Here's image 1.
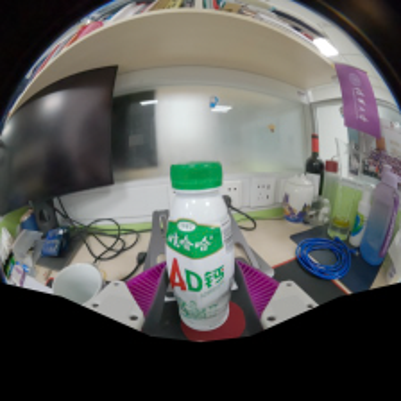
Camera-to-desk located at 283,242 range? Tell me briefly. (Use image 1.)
Approximately 33.3 cm.
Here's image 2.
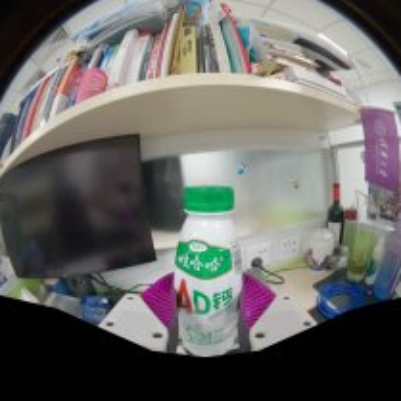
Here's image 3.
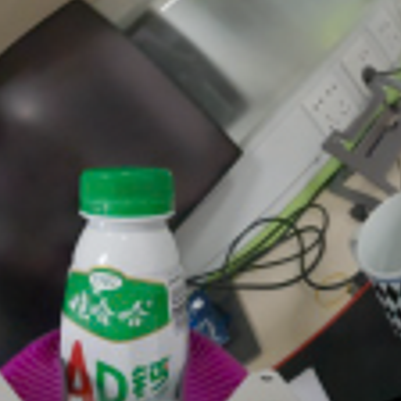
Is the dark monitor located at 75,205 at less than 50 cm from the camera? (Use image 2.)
yes
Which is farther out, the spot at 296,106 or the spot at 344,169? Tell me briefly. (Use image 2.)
The spot at 344,169 lies farther out.
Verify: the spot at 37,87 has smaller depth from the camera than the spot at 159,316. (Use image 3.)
no
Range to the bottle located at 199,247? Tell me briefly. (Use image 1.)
Around 10.5 cm.
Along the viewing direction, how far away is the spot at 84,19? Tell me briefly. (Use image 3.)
34.4 cm.
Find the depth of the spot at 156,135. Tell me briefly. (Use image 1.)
That's 38.0 cm.
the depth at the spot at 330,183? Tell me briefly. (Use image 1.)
35.1 cm, roughly.
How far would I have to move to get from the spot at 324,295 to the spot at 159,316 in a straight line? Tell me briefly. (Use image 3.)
Around 29.5 cm.
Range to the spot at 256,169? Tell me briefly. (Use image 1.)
Somewhere near 46.0 cm.
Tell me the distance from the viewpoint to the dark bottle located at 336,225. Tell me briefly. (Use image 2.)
It's roughly 42.3 cm from the lens.
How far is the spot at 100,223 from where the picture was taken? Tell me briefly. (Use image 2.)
Depth: 33.8 cm.
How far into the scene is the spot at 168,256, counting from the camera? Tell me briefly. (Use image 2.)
45.5 cm, roughly.
